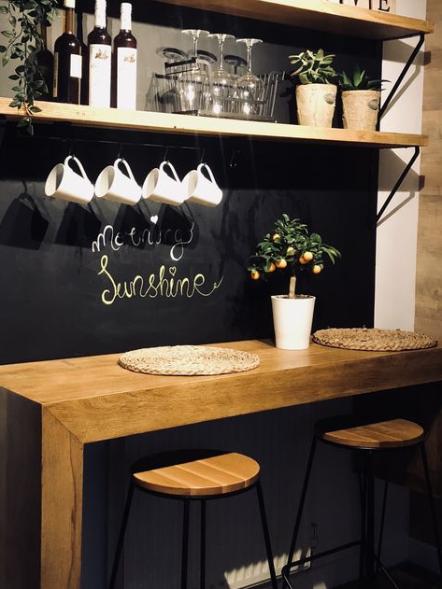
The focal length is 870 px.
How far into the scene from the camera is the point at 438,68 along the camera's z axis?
3.30 m

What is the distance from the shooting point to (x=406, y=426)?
284 cm

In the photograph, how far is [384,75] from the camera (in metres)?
3.24

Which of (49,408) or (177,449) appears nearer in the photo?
(49,408)

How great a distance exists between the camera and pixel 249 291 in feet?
9.66

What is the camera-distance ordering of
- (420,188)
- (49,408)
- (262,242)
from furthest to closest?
(420,188), (262,242), (49,408)

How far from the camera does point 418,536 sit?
3.51 meters

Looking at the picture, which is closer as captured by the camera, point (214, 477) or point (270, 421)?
point (214, 477)

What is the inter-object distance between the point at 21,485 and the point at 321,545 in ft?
5.11

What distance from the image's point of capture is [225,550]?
294 cm

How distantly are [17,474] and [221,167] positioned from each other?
122 cm

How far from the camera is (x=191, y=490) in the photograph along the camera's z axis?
2189 mm

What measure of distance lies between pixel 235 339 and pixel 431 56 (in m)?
1.37

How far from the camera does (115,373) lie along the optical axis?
2.33 meters

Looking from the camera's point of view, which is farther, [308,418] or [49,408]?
[308,418]

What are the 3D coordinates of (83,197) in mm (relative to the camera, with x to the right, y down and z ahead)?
(-364, -259, 2334)

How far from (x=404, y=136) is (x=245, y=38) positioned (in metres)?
0.64

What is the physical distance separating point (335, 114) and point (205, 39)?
0.64m

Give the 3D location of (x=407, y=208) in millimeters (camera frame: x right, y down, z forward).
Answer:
(731, -336, 3379)

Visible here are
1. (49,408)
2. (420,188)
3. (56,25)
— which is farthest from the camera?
(420,188)

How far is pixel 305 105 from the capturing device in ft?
9.24

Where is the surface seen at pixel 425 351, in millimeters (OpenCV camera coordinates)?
(666, 185, 2817)

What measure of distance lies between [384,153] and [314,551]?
1.52m
